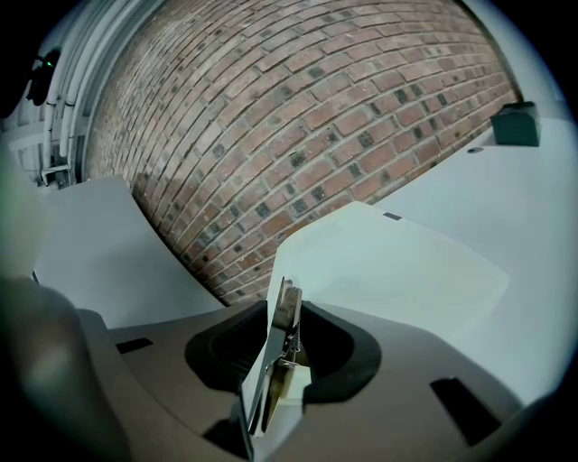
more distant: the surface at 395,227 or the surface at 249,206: the surface at 249,206
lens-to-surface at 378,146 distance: 29.9 centimeters
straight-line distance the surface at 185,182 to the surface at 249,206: 27.1 centimeters
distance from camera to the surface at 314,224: 34.1 centimeters
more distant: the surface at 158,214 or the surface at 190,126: the surface at 158,214
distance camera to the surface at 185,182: 42.0 centimeters
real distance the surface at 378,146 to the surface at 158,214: 88.9 centimeters
